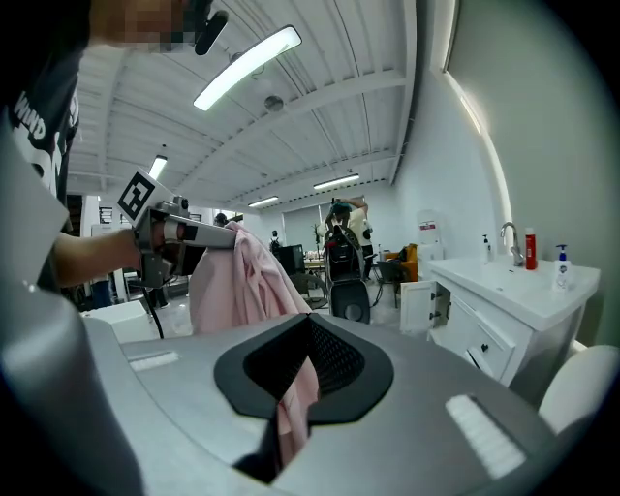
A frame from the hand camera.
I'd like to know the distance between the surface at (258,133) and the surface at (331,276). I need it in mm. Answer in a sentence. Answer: A straight line from the surface at (258,133) to the surface at (331,276) would be 2087 millimetres long.
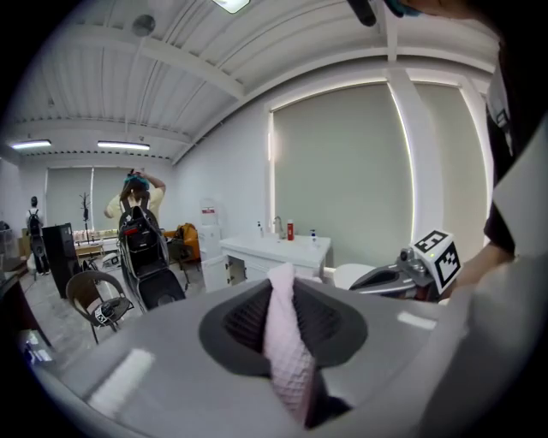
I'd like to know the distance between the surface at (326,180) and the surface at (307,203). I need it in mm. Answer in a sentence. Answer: A straight line from the surface at (326,180) to the surface at (307,203) would be 322 millimetres long.
